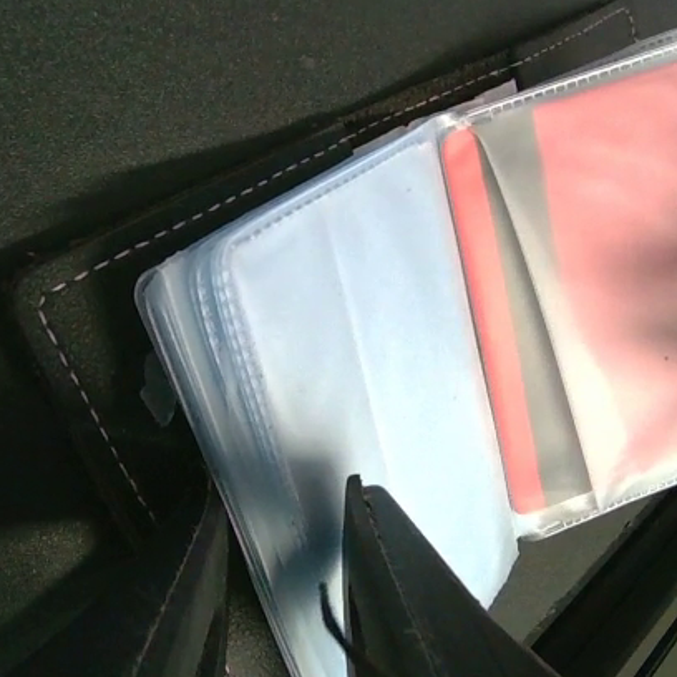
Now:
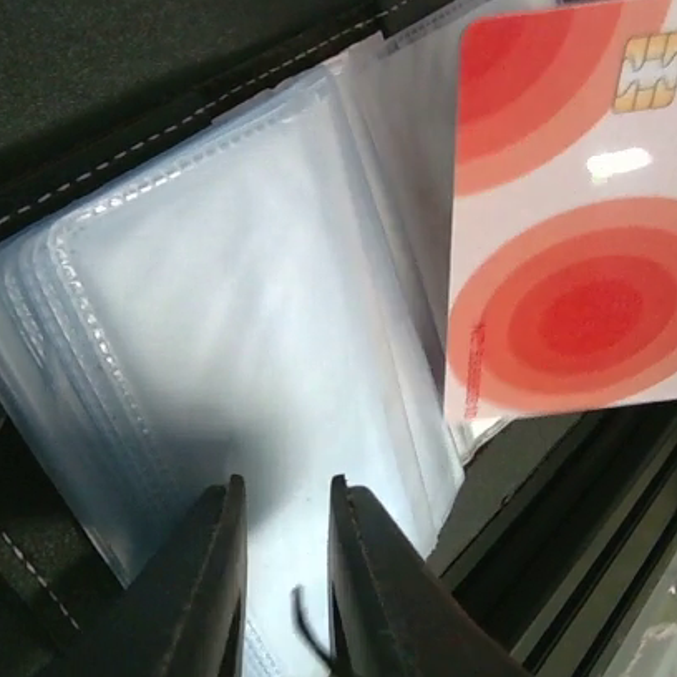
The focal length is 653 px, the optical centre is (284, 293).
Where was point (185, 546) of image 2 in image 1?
on the gripper
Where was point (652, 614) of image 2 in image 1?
out of view
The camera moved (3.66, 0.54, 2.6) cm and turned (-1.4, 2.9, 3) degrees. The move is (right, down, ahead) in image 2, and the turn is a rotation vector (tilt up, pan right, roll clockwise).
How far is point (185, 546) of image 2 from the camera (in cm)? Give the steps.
Same point in image 1: it moves with the camera, so can't triangulate
Depth ≈ 7.1 cm
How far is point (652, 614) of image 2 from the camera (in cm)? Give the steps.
Same point in image 1: out of view, so can't triangulate
Depth ≈ 24.1 cm
